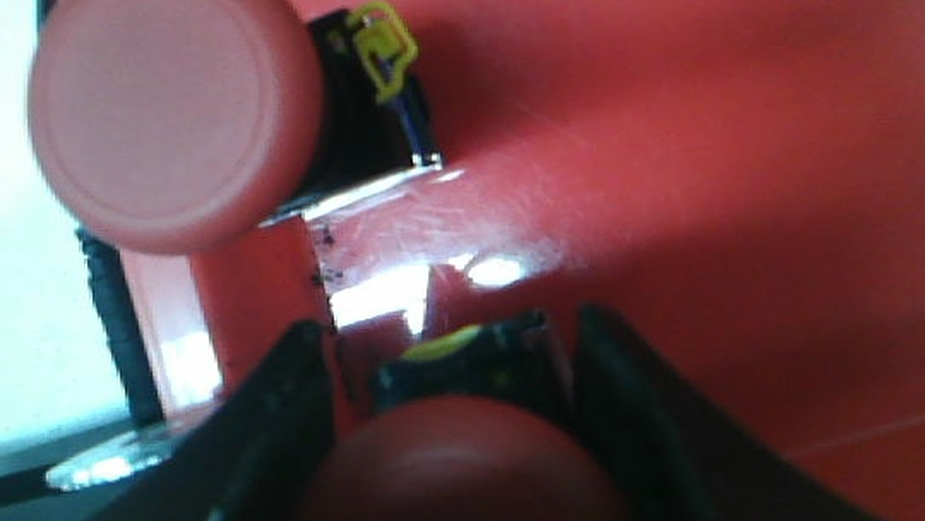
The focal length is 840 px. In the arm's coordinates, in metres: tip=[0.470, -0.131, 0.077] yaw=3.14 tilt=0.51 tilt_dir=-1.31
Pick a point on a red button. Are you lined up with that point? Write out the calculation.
Red button: pixel (461, 496)
Spot straight below the gripper: (466, 381)
Gap right in the picture ≈ 0.003 m
Gap up in the picture ≈ -0.008 m
Picture right, in the arm's axes = (cos(yaw), sin(yaw)) = (cos(3.14), sin(3.14)) = (-1.000, 0.002)
Picture up, in the arm's axes = (-sin(yaw), cos(yaw)) = (-0.002, -1.000)
Move = gap right * picture right + gap up * picture up = 0.003 * (-1.000, 0.002) + (-0.008) * (-0.002, -1.000) = (-0.003, 0.008) m
Goal = tip + move = (0.470, -0.131) + (-0.003, 0.008) = (0.467, -0.123) m
Length of the move = sqrt((-0.003)^2 + 0.008^2) = 0.009 m
Lined up (within 0.02 m)? 0.009 < 0.02, so yes
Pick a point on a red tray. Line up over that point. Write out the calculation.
Red tray: pixel (723, 16)
Spot straight below the gripper: (466, 381)
Gap right in the picture ≈ 0.046 m
Gap up in the picture ≈ 0.064 m
Picture right, in the arm's axes = (cos(yaw), sin(yaw)) = (cos(3.14), sin(3.14)) = (-1.000, 0.002)
Picture up, in the arm's axes = (-sin(yaw), cos(yaw)) = (-0.002, -1.000)
Move = gap right * picture right + gap up * picture up = 0.046 * (-1.000, 0.002) + 0.064 * (-0.002, -1.000) = (-0.046, -0.064) m
Goal = tip + move = (0.470, -0.131) + (-0.046, -0.064) = (0.424, -0.195) m
Length of the move = sqrt((-0.046)^2 + (-0.064)^2) = 0.079 m
Lined up before moving (within 0.02 m)? 0.079 >= 0.02, so no
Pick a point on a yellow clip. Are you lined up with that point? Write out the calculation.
Yellow clip: pixel (381, 50)
Spot straight below the gripper: (466, 381)
Gap right in the picture ≈ -0.015 m
Gap up in the picture ≈ 0.051 m
Picture right, in the arm's axes = (cos(yaw), sin(yaw)) = (cos(3.14), sin(3.14)) = (-1.000, 0.002)
Picture up, in the arm's axes = (-sin(yaw), cos(yaw)) = (-0.002, -1.000)
Move = gap right * picture right + gap up * picture up = -0.015 * (-1.000, 0.002) + 0.051 * (-0.002, -1.000) = (0.015, -0.051) m
Goal = tip + move = (0.470, -0.131) + (0.015, -0.051) = (0.485, -0.182) m
Length of the move = sqrt(0.015^2 + (-0.051)^2) = 0.053 m
Lined up (within 0.02 m)? 0.053 >= 0.02, so no
